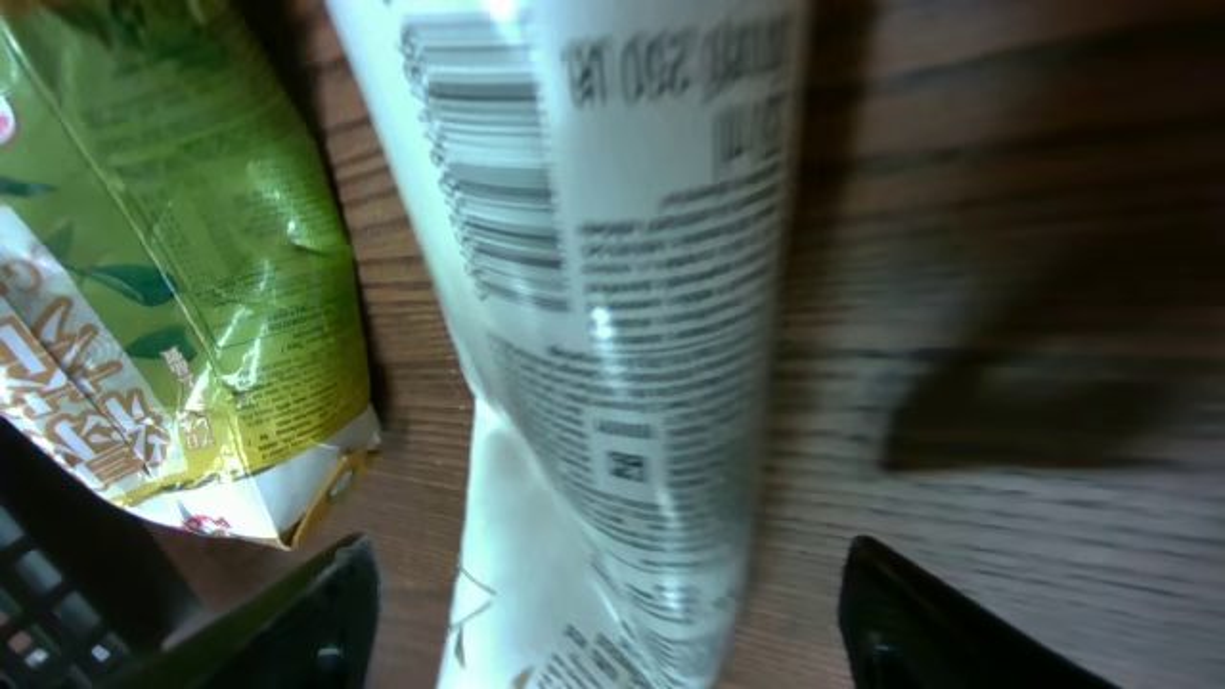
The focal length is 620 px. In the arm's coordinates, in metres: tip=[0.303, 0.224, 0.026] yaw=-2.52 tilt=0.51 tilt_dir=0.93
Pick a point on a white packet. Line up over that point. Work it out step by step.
White packet: pixel (584, 117)
Going straight down, the gripper lands at: (694, 432)
Gap right in the picture ≈ 0.001 m
Gap up in the picture ≈ 0.068 m
Picture right, in the arm's axes = (cos(yaw), sin(yaw)) = (cos(-2.52), sin(-2.52)) = (-0.813, -0.582)
Picture up, in the arm's axes = (-sin(yaw), cos(yaw)) = (0.582, -0.813)
Move = gap right · picture right + gap up · picture up = 0.001 · (-0.813, -0.582) + 0.068 · (0.582, -0.813) = (0.039, -0.056) m
Goal = tip + move = (0.303, 0.224) + (0.039, -0.056) = (0.342, 0.168) m
Distance to move = √(0.039² + (-0.056)²) = 0.068 m
Already lined up (within 0.02 m)? 0.068 ≥ 0.02, so no
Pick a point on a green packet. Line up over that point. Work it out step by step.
Green packet: pixel (184, 376)
Going straight down, the gripper lands at: (694, 432)
Gap right in the picture ≈ -0.102 m
Gap up in the picture ≈ 0.002 m
Picture right, in the arm's axes = (cos(yaw), sin(yaw)) = (cos(-2.52), sin(-2.52)) = (-0.813, -0.582)
Picture up, in the arm's axes = (-sin(yaw), cos(yaw)) = (0.582, -0.813)
Move = gap right · picture right + gap up · picture up = -0.102 · (-0.813, -0.582) + 0.002 · (0.582, -0.813) = (0.084, 0.058) m
Goal = tip + move = (0.303, 0.224) + (0.084, 0.058) = (0.387, 0.282) m
Distance to move = √(0.084² + 0.058²) = 0.102 m
Already lined up (within 0.02 m)? 0.102 ≥ 0.02, so no
